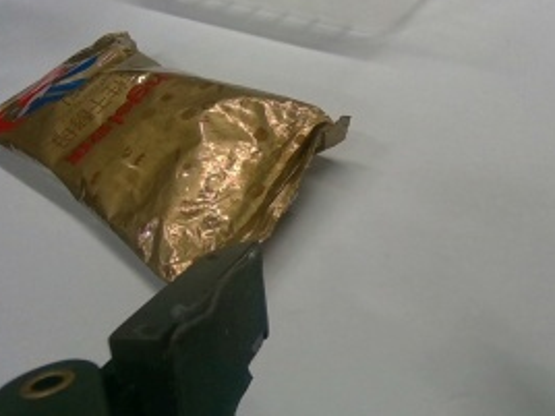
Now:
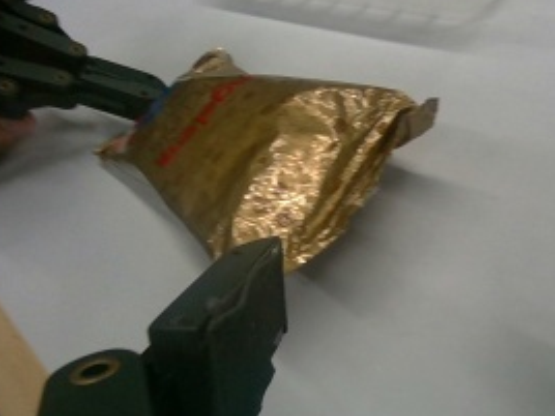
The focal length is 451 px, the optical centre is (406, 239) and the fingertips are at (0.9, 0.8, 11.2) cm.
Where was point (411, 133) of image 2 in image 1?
[325, 144]
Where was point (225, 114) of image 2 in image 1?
[143, 115]
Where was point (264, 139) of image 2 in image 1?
[187, 144]
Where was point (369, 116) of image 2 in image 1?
[288, 128]
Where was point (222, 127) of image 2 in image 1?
[141, 128]
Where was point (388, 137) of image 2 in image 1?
[305, 147]
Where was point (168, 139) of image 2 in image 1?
[78, 135]
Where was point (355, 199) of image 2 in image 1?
[277, 204]
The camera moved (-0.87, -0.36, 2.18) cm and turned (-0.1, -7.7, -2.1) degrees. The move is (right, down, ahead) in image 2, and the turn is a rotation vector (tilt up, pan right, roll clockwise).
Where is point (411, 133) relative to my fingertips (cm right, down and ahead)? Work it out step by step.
In image 1: (325, 144)
Lens distortion: small
Corrected for the turn = (325, 144) rotated by (0.1, 7.7, 2.1) degrees = (390, 143)
Parallax in x = 390 − 411 = -21 px
Pixels from centre = 390 − 406 = -16 px
Depth = (focal length × move right − pixels from centre × move ahead) ÷ parallax = (451 × (-0.87) − (-16) × 2.18) ÷ (-21) = (-392.37 − (-34.88)) ÷ (-21) = -357.49 ÷ (-21) = 17.0 cm
Right of the camera = (x − centre x) × depth ÷ focal length = (411 − 406) × 17.0 ÷ 451 = 0.2 cm
Down from the camera = (y − centre y) × depth ÷ focal length = (133 − 239) × 17.0 ÷ 451 = -4.0 cm
Offset = (right, down, depth) − fingertips = (0.2, -4.0, 17.0) − (0.9, 0.8, 11.2) = (-0.7, -4.8, 5.8) cm
Would the fingertips close on that exact spot? no
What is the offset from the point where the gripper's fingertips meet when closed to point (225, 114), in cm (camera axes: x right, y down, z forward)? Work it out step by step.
In image 1: (143, 115)
Lens distortion: small
Corrected for the turn = (143, 115) rotated by (0.1, 7.7, 2.1) degrees = (223, 114)
Parallax in x = 223 − 225 = -2 px, too small to triangulate
Depth ≈ 18.1 cm
Right of the camera = (x − centre x) × depth ÷ focal length = (225 − 406) × 18.1 ÷ 451 = -7.3 cm
Down from the camera = (y − centre y) × depth ÷ focal length = (114 − 239) × 18.1 ÷ 451 = -5.0 cm
Offset = (right, down, depth) − fingertips = (-7.3, -5.0, 18.1) − (0.9, 0.8, 11.2) = (-8.2, -5.8, 6.9) cm
Would the fingertips close on that exact spot? no
